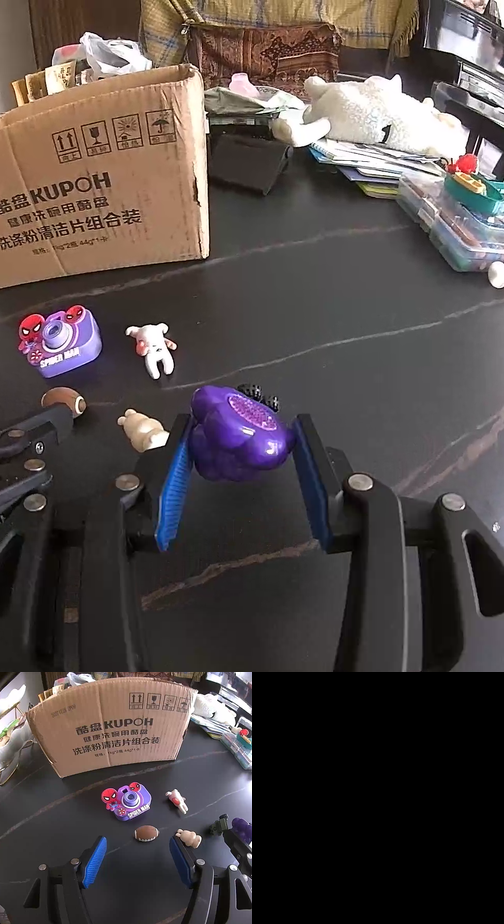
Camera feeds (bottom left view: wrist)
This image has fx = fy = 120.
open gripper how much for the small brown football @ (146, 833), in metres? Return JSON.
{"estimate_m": 0.020}

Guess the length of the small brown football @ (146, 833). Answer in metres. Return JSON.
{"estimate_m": 0.030}

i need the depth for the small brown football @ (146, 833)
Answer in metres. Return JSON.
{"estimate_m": 0.142}

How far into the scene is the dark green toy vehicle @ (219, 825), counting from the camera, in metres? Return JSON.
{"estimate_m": 0.136}

